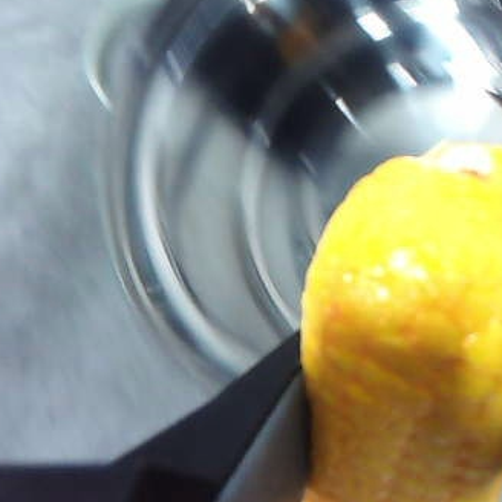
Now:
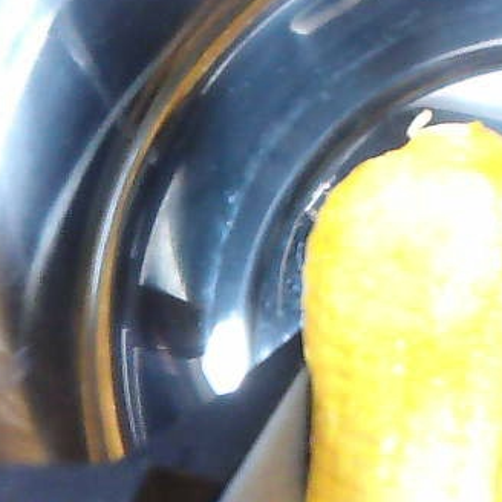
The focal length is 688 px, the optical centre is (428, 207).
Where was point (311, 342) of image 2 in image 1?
moved
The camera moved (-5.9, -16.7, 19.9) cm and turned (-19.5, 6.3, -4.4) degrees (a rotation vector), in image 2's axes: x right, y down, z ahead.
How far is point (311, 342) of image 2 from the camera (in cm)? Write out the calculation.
Same point in image 1: it moved, so can't triangulate
Depth ≈ 9.7 cm
